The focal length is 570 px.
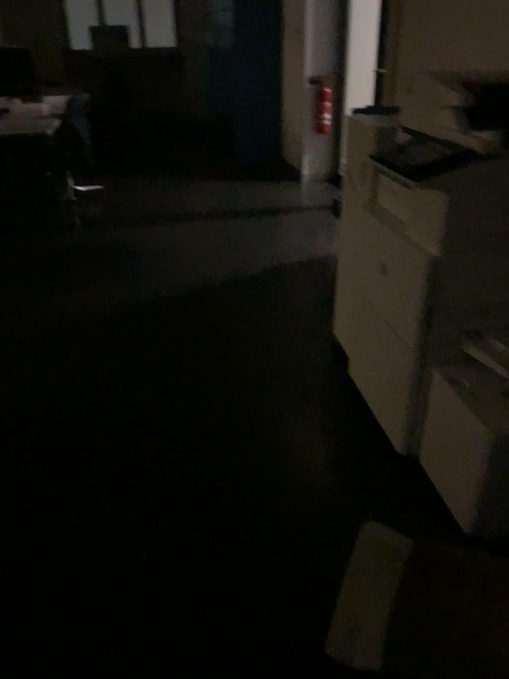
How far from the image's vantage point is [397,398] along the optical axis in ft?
6.10

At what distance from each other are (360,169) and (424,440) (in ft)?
3.18

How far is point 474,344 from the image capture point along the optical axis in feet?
5.57

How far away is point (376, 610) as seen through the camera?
1.16m

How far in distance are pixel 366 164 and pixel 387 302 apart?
556 millimetres

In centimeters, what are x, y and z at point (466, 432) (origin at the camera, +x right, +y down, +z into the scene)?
(60, 28, 160)

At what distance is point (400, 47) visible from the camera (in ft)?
10.0

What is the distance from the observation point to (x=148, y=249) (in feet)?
13.0

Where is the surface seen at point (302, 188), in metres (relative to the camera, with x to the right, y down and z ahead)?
(0.42, -1.23, 4.83)

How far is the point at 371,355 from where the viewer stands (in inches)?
77.8

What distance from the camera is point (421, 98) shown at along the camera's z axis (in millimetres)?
1801

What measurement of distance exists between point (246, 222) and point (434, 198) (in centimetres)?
280

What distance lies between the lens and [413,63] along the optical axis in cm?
293

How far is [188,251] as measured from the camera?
3.91 metres

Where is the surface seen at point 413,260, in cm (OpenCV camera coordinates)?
(48, -22, 170)
